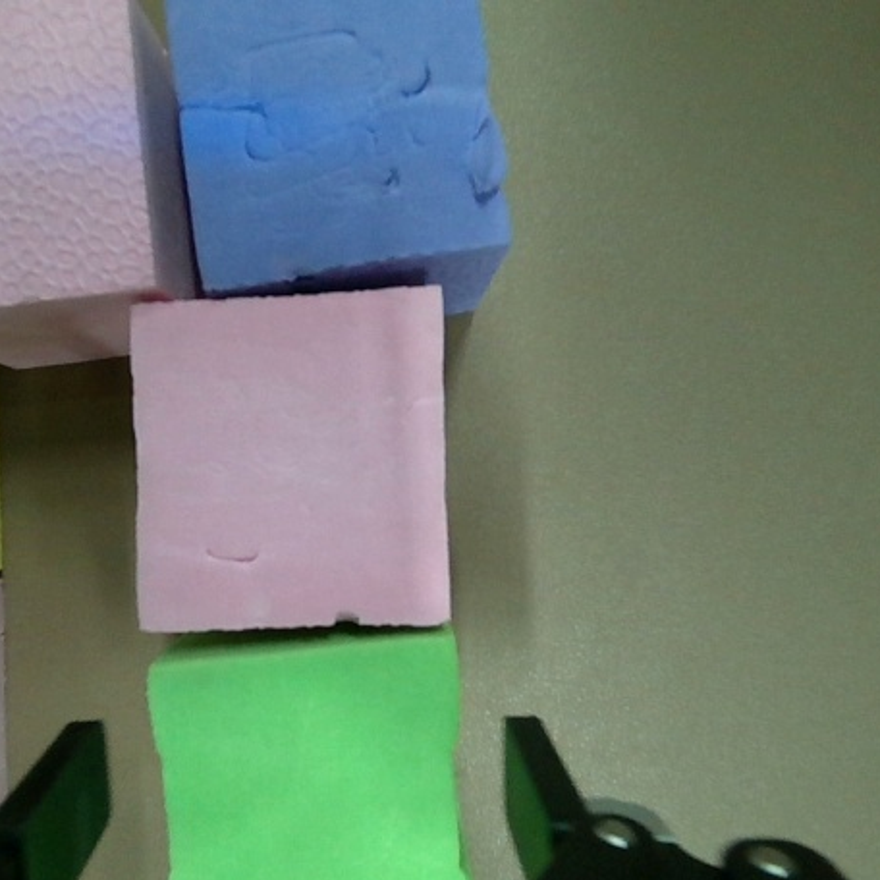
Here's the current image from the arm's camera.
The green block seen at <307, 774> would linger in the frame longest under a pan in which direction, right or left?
Left.
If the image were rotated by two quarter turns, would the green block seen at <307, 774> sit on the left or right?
Right.
